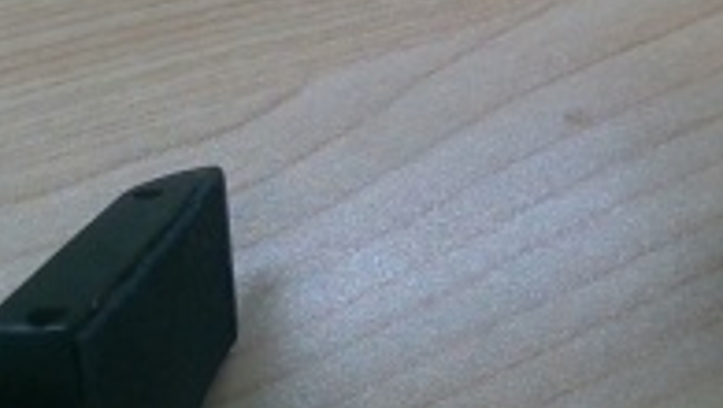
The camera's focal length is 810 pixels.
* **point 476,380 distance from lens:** 0.10 meters.
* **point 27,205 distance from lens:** 0.12 meters.
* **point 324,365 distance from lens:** 0.11 meters.
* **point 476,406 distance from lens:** 0.10 meters.
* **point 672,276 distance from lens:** 0.11 meters.
